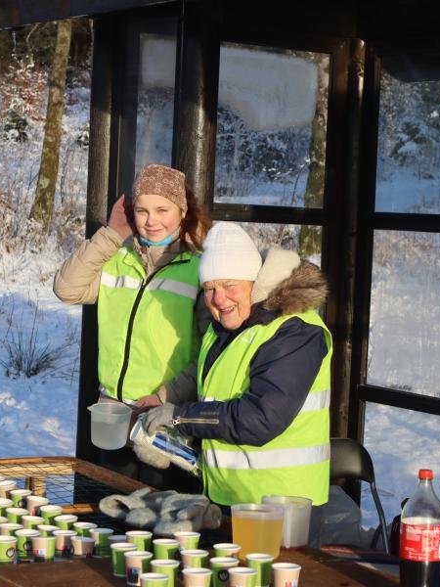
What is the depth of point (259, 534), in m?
3.328
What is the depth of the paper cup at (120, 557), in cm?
321.9
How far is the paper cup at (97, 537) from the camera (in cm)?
348.4
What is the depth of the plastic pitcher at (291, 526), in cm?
354.1
